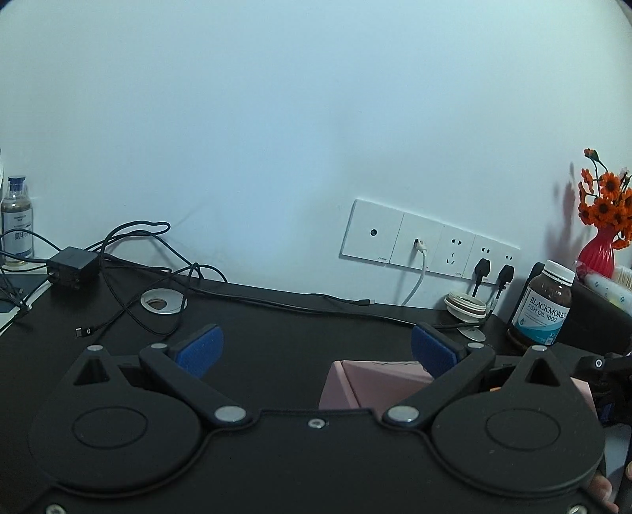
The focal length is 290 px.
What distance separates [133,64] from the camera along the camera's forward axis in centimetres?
30.3

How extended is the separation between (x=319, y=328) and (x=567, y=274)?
1.441 ft

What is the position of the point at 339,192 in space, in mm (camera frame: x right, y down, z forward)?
(35, -98, 435)

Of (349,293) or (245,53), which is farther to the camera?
(349,293)

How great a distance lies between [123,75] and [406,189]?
1.594 ft

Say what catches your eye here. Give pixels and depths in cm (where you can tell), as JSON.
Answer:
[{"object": "jar lid", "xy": [466, 307], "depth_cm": 47.7}, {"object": "desk grommet", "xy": [163, 301], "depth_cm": 31.7}, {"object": "clear bottle", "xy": [17, 222]}, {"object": "black desk", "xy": [277, 328], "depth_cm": 34.5}, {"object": "pink cardboard box", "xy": [367, 386]}, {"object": "power adapter", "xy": [73, 267], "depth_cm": 25.8}]

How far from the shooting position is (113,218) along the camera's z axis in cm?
37.0

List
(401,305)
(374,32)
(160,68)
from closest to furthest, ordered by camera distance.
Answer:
1. (160,68)
2. (374,32)
3. (401,305)

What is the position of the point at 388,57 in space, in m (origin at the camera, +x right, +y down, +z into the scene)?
(0.113, -0.317, 0.378)

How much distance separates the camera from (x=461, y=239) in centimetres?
50.3

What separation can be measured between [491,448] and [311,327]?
331 millimetres

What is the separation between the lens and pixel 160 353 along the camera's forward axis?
85 mm

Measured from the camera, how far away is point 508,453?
0.129 ft

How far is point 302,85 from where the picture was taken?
373mm

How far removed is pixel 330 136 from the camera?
15.96 inches

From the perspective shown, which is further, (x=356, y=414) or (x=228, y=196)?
(x=228, y=196)

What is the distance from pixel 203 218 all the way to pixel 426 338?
36.6 cm

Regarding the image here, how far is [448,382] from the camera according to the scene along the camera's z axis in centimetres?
7.1
